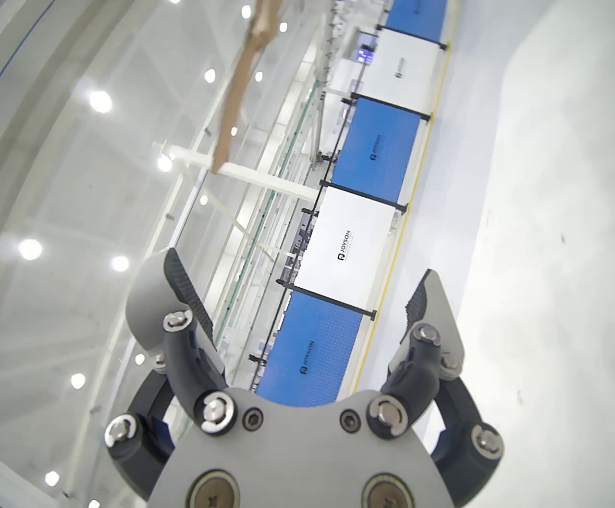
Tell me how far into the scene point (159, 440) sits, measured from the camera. Around 7 cm
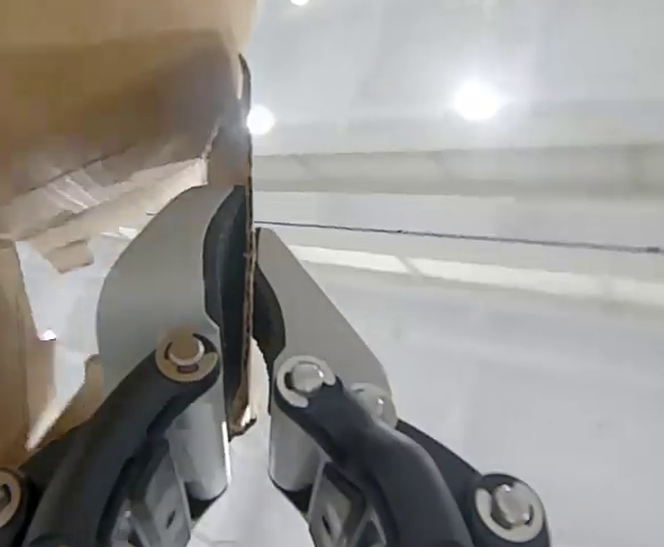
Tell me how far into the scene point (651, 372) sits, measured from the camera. Around 430 cm
